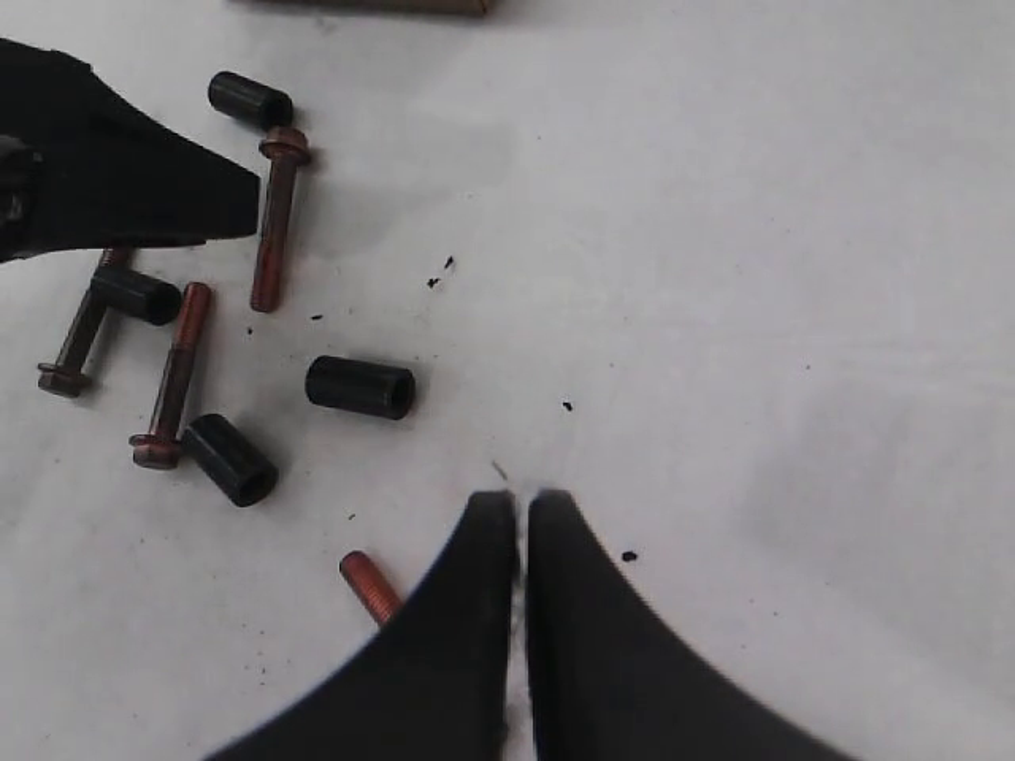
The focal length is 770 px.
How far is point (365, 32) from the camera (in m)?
0.340
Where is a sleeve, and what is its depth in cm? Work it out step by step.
Position in the image: (360, 389)
Edges: (307, 377), (416, 396)
Size in the image = √((416 - 307)² + (396 - 377)²) = 111 px
Real size ≈ 3.9 cm
Depth = focal length · real size / size in the image = 770 · 3.9 / 111 = 27.1 cm
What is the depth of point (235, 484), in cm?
26.9
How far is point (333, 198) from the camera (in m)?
0.317
